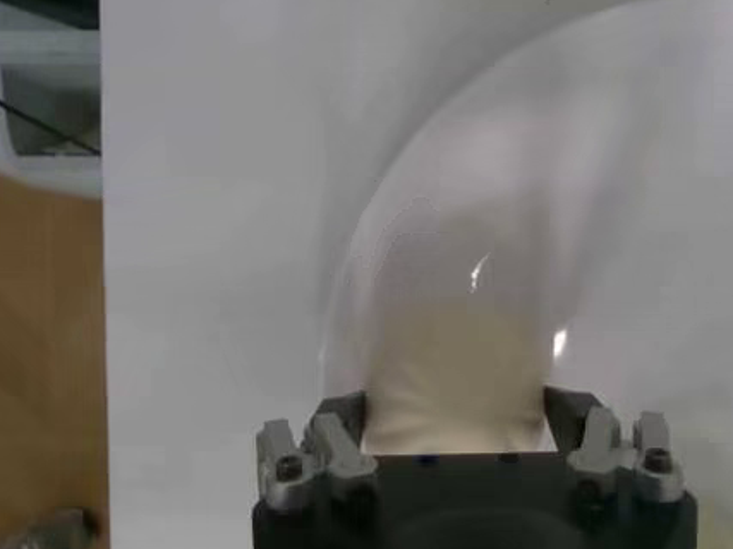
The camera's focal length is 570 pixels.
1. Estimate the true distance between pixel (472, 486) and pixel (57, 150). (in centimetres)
approx. 92.7cm
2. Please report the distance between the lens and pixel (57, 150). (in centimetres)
approx. 90.5cm
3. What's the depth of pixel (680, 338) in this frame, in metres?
approx. 0.233m
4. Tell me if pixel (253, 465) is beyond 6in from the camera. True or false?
true
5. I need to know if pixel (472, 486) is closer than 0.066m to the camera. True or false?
false
